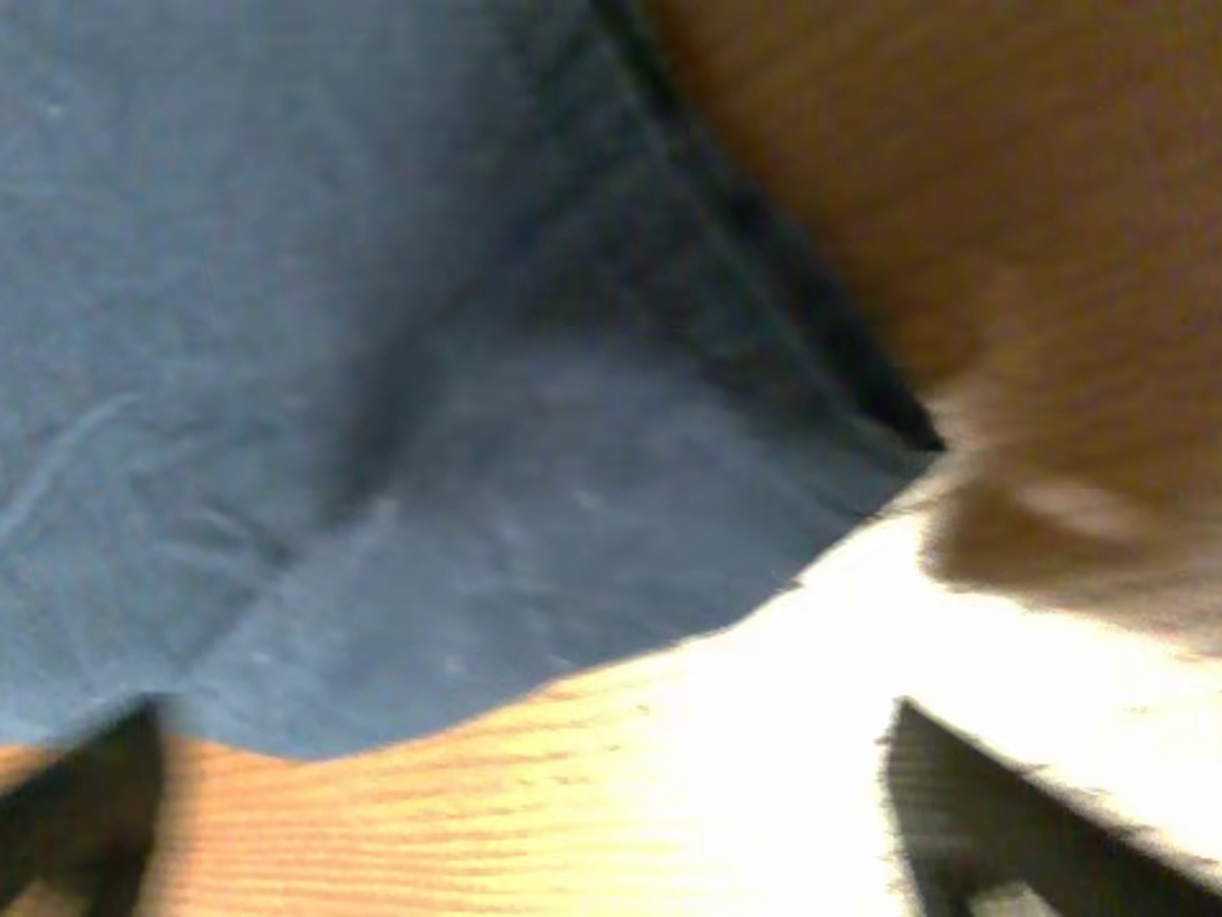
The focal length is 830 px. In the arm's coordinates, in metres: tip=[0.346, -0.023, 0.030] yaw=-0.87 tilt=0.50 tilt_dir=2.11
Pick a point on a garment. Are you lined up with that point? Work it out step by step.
Garment: at (304, 390)
Spot straight below the gripper: (650, 594)
Error right in the picture ≈ -0.068 m
Error up in the picture ≈ 0.023 m
Picture right, in the arm's axes = (cos(yaw), sin(yaw)) = (cos(-0.87), sin(-0.87)) = (0.645, -0.764)
Picture up, in the arm's axes = (-sin(yaw), cos(yaw)) = (0.764, 0.645)
Move = error right × picture right + error up × picture up = -0.068 × (0.645, -0.764) + 0.023 × (0.764, 0.645) = (-0.026, 0.067) m
Target = tip + move = (0.346, -0.023) + (-0.026, 0.067) = (0.320, 0.044) m
Length of the move = √((-0.026)² + 0.067²) = 0.072 m
Lined up (within 0.02 m)? 0.072 ≥ 0.02, so no
